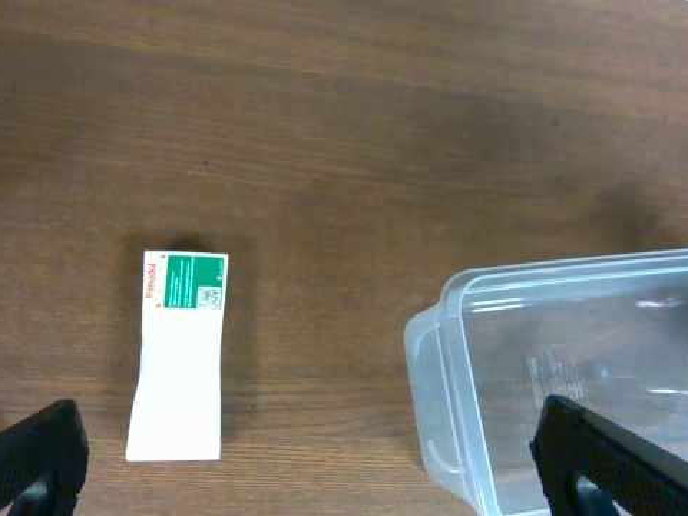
Where along the depth axis is the spot at pixel (78, 285), counting from the camera? No need to be exact. Write numbers in words.
Twenty-nine centimetres
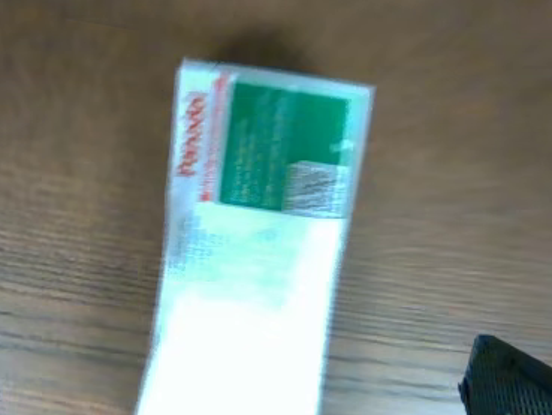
Where along the depth axis is the spot at pixel (458, 304), counting from the camera? No need to be exact. Write numbers in words.
Seventeen centimetres
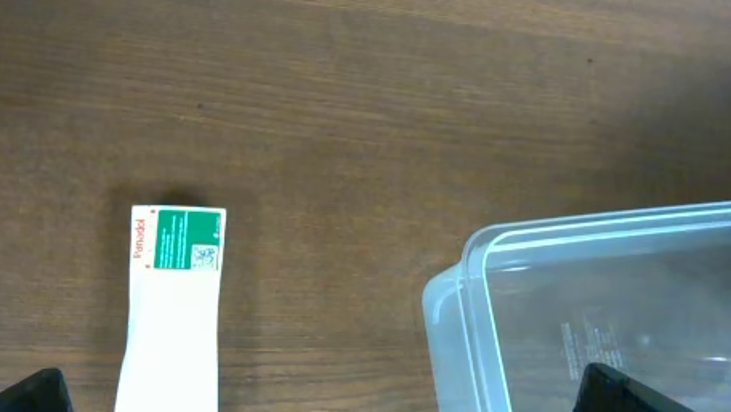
Where along the depth axis is the spot at pixel (496, 387), counting from the camera? No need to be exact. Write numbers in words.
Twenty-two centimetres
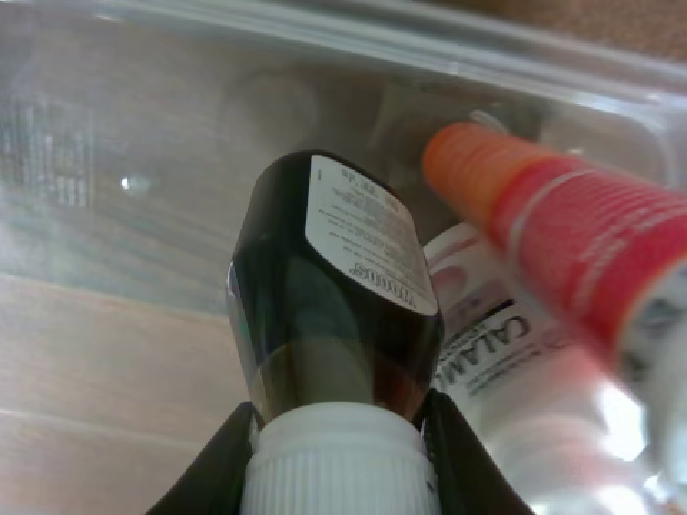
Where along the depth axis is the spot at pixel (392, 90), counting from the camera? No need to be exact. Write numbers in words.
Seventeen centimetres
